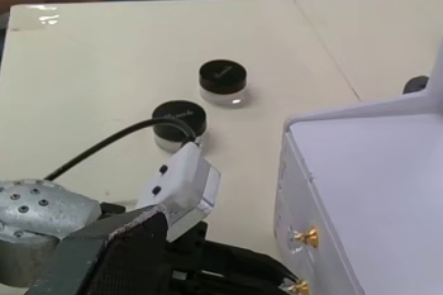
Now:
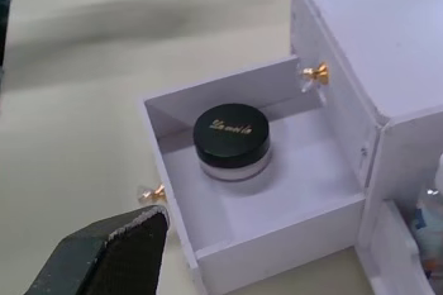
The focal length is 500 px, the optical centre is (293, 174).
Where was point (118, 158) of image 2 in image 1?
out of view
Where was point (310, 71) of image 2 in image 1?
[301, 236]
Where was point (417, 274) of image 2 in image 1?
out of view
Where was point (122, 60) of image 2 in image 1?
[104, 178]
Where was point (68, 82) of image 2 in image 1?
hidden
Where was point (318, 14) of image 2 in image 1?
[310, 179]
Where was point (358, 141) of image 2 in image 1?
out of view
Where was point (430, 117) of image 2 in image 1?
out of view
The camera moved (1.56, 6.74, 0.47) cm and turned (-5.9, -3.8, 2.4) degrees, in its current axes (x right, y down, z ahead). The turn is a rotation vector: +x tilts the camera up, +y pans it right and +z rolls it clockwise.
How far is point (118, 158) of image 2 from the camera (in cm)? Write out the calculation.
Same point in image 1: out of view, so can't triangulate
Depth by eye: about 37.7 cm
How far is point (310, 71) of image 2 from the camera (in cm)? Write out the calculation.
Same point in image 1: (301, 236)
Lens distortion: small
Without the rotation = (301, 236) rotated by (5.9, 3.8, -2.4) degrees = (336, 183)
Parallax in y = 183 - 71 = 112 px
Pixels from centre = 183 - 174 = 9 px
Depth = (focal length * move down - pixels from centre * move ahead) / parallax = (500 * 6.74 - 9 * 0.47) / 112 = (3370 - 4.23) / 112 = 3365.77 / 112 = 30.1 cm
